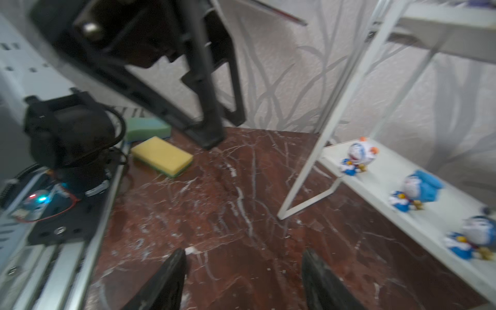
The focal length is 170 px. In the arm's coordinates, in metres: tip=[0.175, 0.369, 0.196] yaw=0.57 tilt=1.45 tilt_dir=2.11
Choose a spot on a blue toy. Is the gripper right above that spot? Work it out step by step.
Blue toy: pixel (422, 185)
Where the gripper would land: below the picture
Offset right in the picture ≈ 0.196 m
Offset up in the picture ≈ 0.083 m
Picture right, in the arm's axes = (cos(yaw), sin(yaw)) = (cos(0.57), sin(0.57)) = (0.842, 0.540)
Picture up, in the arm's axes = (-sin(yaw), cos(yaw)) = (-0.540, 0.842)
Move = offset right × picture right + offset up × picture up = 0.196 × (0.842, 0.540) + 0.083 × (-0.540, 0.842) = (0.120, 0.176) m
New position = tip + move = (0.175, 0.369) + (0.120, 0.176) = (0.295, 0.545) m
Length of the move = √(0.120² + 0.176²) = 0.213 m
Lined up (within 0.02 m)? 0.213 ≥ 0.02, so no
